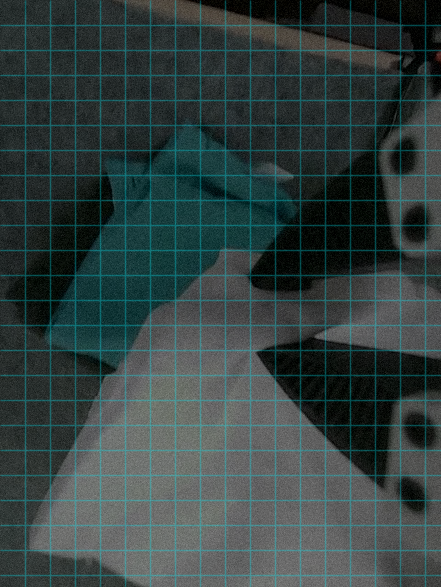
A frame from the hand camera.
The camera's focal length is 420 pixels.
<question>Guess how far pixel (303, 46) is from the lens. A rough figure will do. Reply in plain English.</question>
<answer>Pixel (303, 46) is at a depth of 24 centimetres.</answer>
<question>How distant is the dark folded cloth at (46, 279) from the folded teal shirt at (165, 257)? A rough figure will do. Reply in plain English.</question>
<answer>The straight-line distance between the folded teal shirt at (165, 257) and the dark folded cloth at (46, 279) is 7 centimetres.</answer>
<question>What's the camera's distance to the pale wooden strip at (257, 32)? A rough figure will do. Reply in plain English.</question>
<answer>The distance between the lens and the pale wooden strip at (257, 32) is 24 centimetres.</answer>
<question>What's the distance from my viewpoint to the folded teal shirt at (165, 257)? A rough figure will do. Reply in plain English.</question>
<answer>In this image, the depth of the folded teal shirt at (165, 257) is roughly 24 centimetres.</answer>
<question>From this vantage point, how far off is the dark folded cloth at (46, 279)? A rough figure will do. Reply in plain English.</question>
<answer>Along the camera's viewing axis, the dark folded cloth at (46, 279) is 25 centimetres out.</answer>
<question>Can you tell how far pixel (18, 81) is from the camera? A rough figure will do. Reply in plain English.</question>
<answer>The estimated depth of pixel (18, 81) from the camera is 24 centimetres.</answer>
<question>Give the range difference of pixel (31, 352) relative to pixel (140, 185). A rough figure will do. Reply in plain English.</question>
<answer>Subtracting the depth of pixel (140, 185) from that of pixel (31, 352) gives 4 centimetres.</answer>
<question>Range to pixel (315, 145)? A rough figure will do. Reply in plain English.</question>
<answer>The photo places pixel (315, 145) at a depth of 25 centimetres.</answer>
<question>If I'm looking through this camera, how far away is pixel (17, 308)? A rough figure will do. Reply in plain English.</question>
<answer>From where the picture was taken, pixel (17, 308) is about 25 centimetres away.</answer>
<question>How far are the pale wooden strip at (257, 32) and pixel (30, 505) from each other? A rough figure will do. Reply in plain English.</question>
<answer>A string stretched from the pale wooden strip at (257, 32) to pixel (30, 505) would measure 35 centimetres.</answer>
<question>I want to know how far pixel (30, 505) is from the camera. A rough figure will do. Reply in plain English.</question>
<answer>From where the picture was taken, pixel (30, 505) is about 30 centimetres away.</answer>
